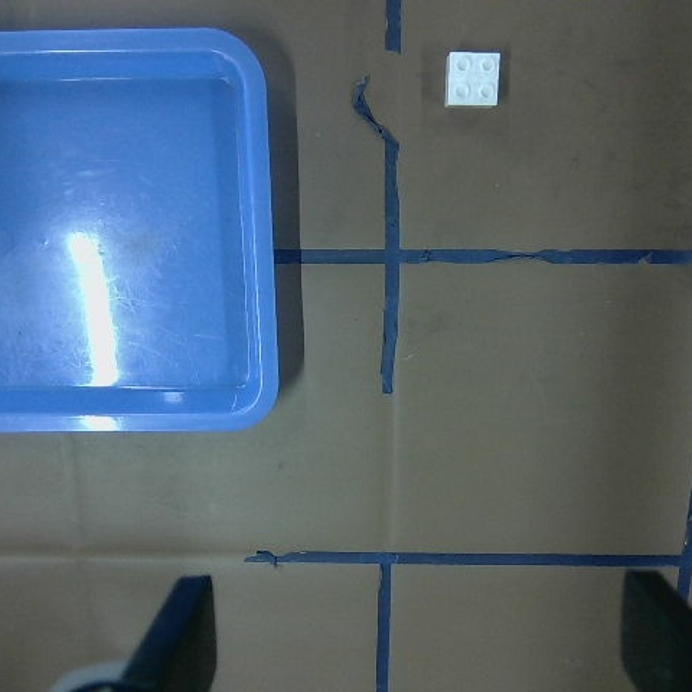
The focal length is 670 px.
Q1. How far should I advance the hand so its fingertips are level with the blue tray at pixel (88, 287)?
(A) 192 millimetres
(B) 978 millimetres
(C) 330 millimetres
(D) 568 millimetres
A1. C

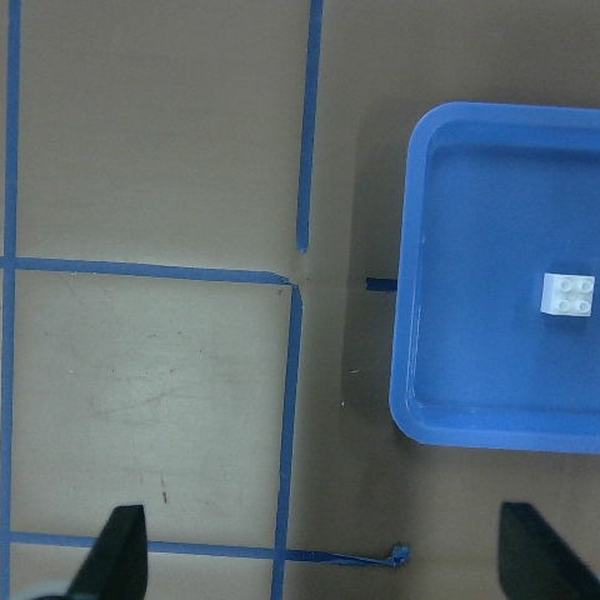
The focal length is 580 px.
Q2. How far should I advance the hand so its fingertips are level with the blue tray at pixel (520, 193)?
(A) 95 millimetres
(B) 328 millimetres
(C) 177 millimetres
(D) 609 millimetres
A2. B

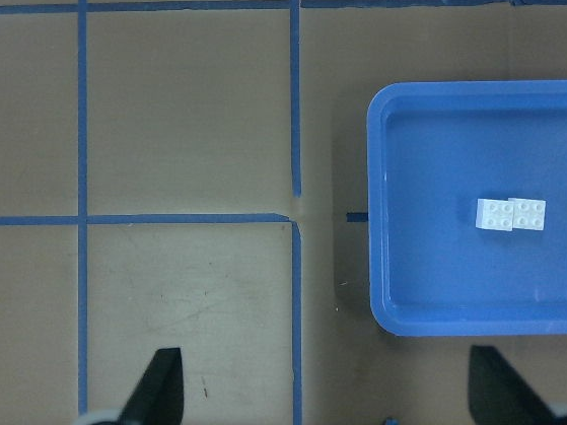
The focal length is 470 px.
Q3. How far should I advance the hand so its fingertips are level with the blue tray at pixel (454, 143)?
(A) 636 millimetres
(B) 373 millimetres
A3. B

